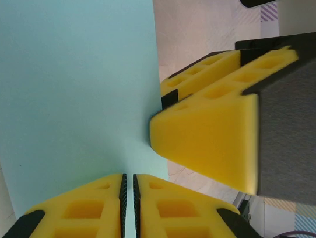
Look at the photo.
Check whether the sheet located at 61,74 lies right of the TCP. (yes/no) no
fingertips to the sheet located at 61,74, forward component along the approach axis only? 0.010 m ahead.
